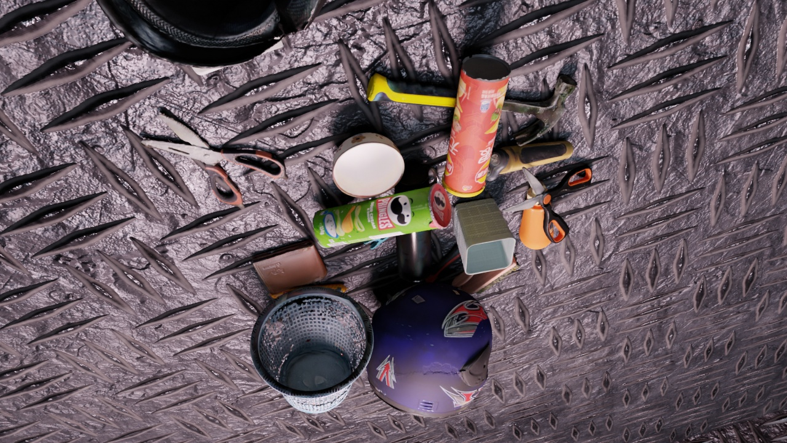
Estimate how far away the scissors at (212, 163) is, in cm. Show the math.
Opposite edges: (158, 116), (285, 169)
Actual span parallel to the image plane ~ 21.4 cm
Span in the image = sqrt((285 - 158)**2 + (169 - 116)**2) = 138 px
Focal length ~ 560 px
Distance from the camera = focal length * actual span / span in the image = 560 * 21.4 / 138 = 86.8 cm
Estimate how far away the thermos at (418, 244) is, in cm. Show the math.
Opposite edges: (414, 159), (419, 280)
Actual span parallel to the image plane ~ 22.0 cm
Span in the image = sqrt((419 - 414)**2 + (280 - 159)**2) = 121 px
Distance from the camera = focal length * actual span / span in the image = 560 * 22.0 / 121 = 101.8 cm
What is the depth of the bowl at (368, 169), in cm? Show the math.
Opposite edges: (332, 165), (404, 165)
Actual span parallel to the image plane ~ 11.4 cm
Span in the image = 404 - 332 = 72 px
Distance from the camera = focal length * actual span / span in the image = 560 * 11.4 / 72 = 88.7 cm
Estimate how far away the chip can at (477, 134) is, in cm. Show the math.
Opposite edges: (489, 55), (461, 197)
Actual span parallel to the image plane ~ 21.7 cm
Span in the image = sqrt((489 - 461)**2 + (197 - 55)**2) = 145 px
Distance from the camera = focal length * actual span / span in the image = 560 * 21.7 / 145 = 83.8 cm
